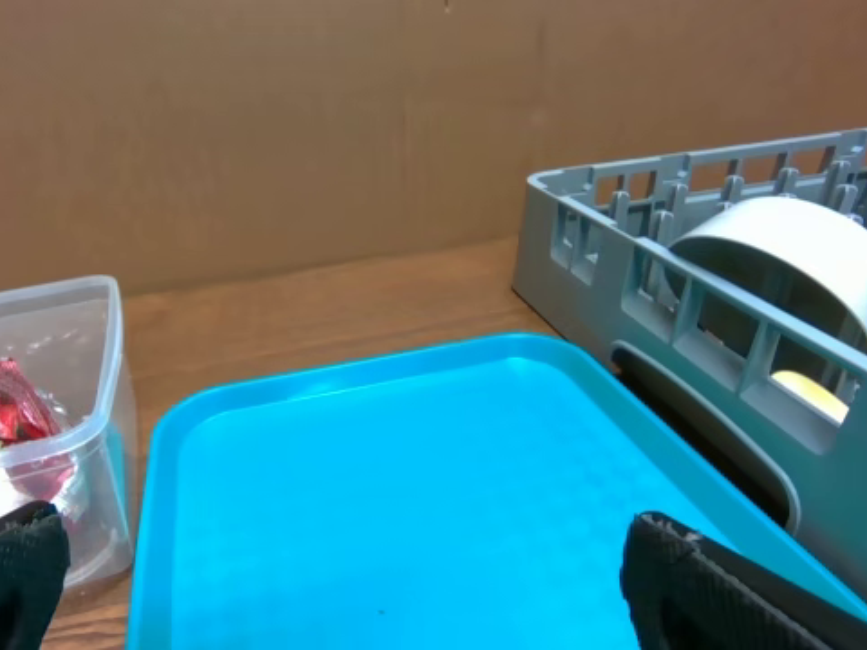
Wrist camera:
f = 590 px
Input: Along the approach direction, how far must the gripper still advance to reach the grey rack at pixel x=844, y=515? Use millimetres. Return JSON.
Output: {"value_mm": 123}
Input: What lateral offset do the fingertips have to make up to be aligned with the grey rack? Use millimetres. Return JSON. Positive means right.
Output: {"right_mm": 220}
